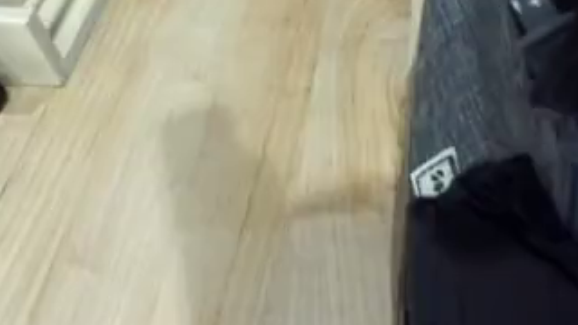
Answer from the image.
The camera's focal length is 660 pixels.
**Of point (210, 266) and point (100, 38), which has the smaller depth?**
point (210, 266)

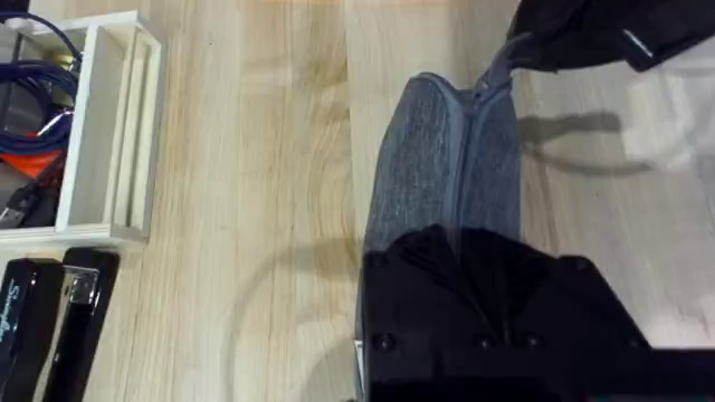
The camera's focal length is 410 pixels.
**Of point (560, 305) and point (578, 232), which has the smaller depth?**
point (560, 305)

